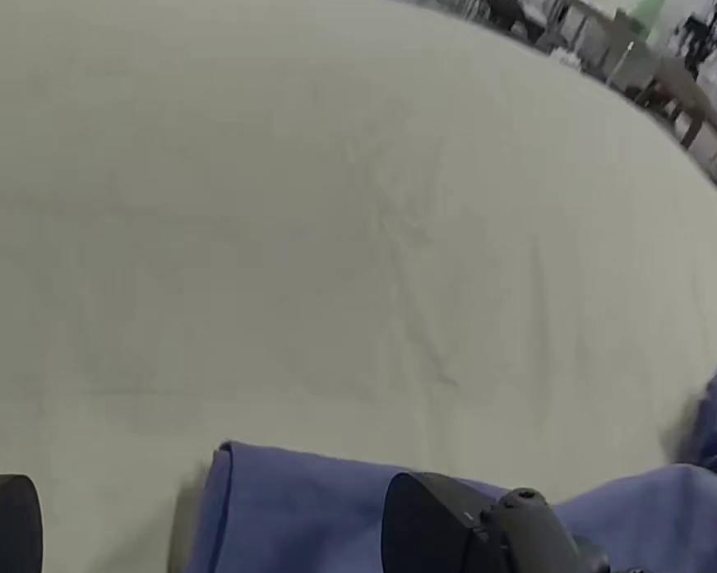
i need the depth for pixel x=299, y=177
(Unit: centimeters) Roughly 26.0 centimeters.
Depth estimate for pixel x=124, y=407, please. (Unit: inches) About 5.8 inches.
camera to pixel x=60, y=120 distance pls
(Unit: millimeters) It's 214 millimeters away.
